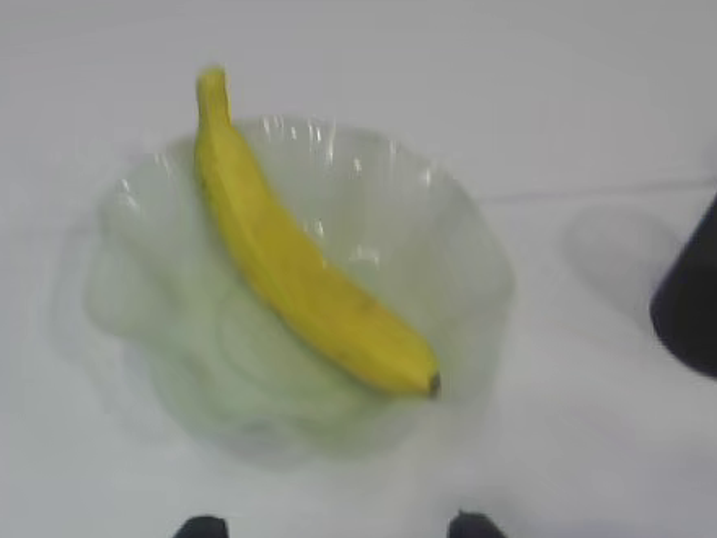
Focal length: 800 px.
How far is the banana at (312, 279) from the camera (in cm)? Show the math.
Physical size ≈ 17.6 cm
Edge pixels: (199, 128), (397, 393)
Size in pixels = √((397 - 199)² + (393 - 128)²) = 331 px
Distance = focal length × physical size / size in pixels = 800 × 17.6 / 331 = 42.5 cm
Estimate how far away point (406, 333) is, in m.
0.400
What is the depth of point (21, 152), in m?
0.504
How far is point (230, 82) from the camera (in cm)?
56.3
